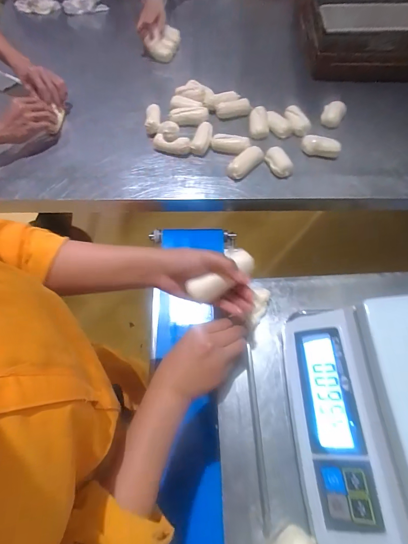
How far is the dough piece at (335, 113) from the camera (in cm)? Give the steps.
Edges: (333, 101), (333, 128)
True size: about 7.1 cm
Apparent size = 128 - 101 = 27 px
Focal length: about 300 px
Distance = focal length * true size / apparent size = 300 * 7.1 / 27 = 78.9 cm
